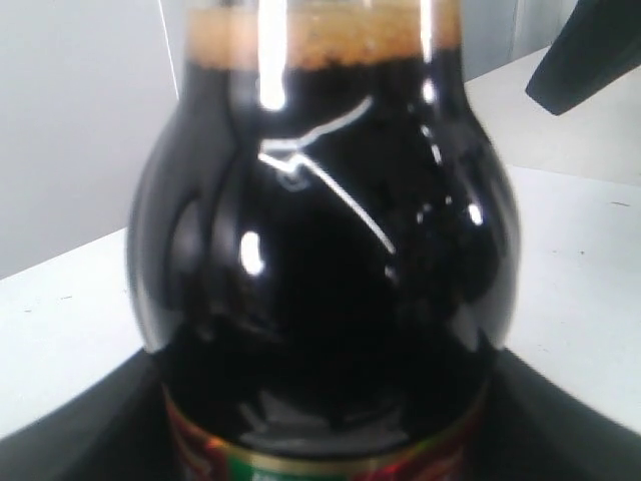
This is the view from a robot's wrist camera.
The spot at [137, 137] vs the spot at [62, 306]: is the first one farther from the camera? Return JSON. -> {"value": true}
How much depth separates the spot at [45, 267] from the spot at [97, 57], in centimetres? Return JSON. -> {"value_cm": 37.0}
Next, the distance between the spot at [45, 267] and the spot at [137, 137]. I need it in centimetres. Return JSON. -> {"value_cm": 49.5}
